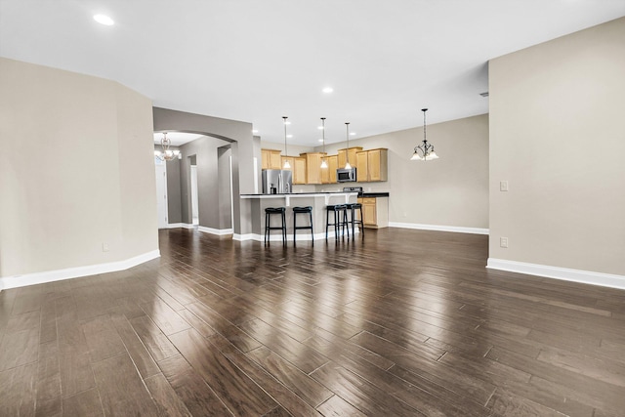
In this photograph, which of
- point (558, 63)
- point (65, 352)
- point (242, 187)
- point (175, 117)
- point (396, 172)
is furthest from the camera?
point (396, 172)

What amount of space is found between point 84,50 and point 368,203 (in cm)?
671

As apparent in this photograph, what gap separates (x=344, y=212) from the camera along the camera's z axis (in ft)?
21.7

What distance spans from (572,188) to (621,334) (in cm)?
180

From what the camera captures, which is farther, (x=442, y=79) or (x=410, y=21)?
(x=442, y=79)

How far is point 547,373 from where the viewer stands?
1623 millimetres

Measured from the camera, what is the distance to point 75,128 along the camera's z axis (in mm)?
3777

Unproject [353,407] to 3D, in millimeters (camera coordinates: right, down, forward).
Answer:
(197, 971, 1385)

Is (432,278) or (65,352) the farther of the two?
(432,278)

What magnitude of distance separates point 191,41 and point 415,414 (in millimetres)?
3749

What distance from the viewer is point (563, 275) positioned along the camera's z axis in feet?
10.8

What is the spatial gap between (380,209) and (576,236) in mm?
5107

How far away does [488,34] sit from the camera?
3123 mm

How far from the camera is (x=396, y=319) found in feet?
7.67

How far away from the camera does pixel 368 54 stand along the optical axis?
3490mm

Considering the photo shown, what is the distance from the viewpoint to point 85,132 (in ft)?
12.6

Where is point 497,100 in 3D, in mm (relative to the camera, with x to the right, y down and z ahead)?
(2410, -1412, 3701)

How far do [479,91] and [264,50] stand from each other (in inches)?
151

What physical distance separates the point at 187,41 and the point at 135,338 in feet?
9.66

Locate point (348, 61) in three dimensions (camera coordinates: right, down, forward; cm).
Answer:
(46, -190, 366)

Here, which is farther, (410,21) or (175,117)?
(175,117)

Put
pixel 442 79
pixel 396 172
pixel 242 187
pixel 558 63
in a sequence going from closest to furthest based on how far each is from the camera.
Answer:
1. pixel 558 63
2. pixel 442 79
3. pixel 242 187
4. pixel 396 172

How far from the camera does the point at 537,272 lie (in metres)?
3.46
